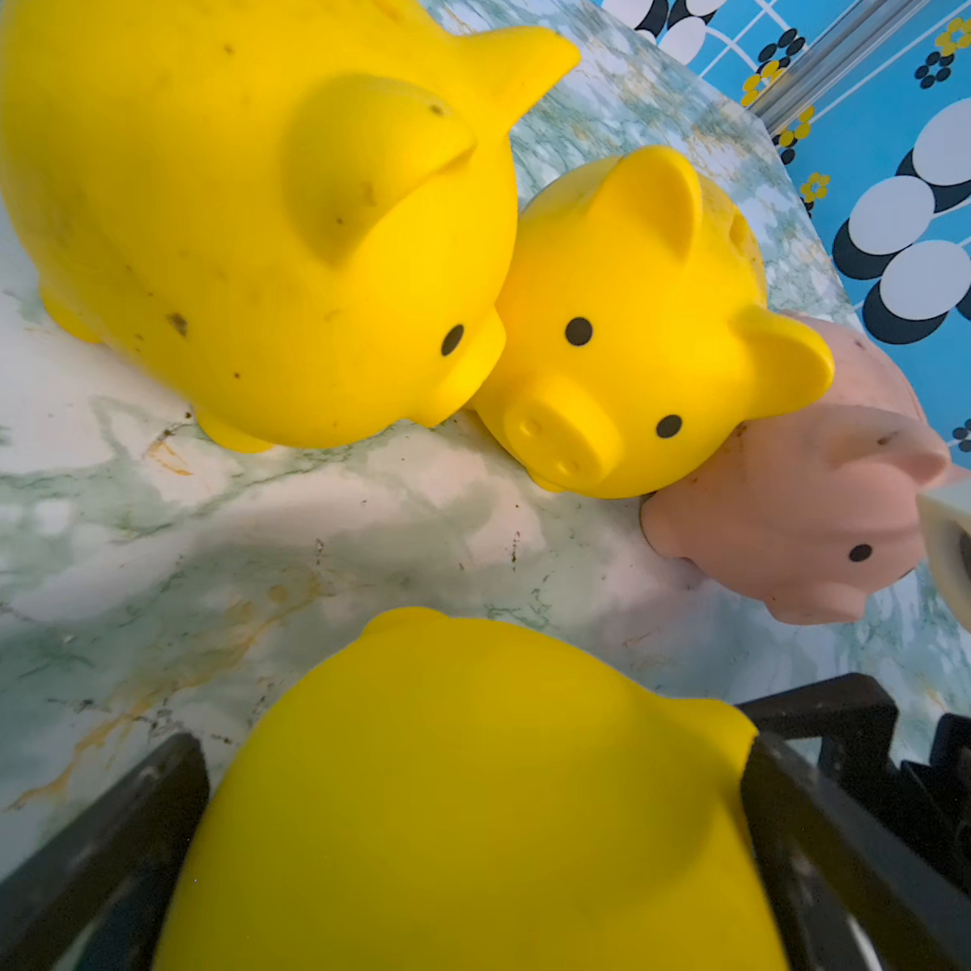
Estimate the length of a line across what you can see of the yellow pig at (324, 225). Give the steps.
True span ≈ 10.0 cm
Edges: (14, 225), (515, 225)
Span in the image = 515 - 14 = 501 px
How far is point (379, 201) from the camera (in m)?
0.086
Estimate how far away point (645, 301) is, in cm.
14.9
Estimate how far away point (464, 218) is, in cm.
10.8
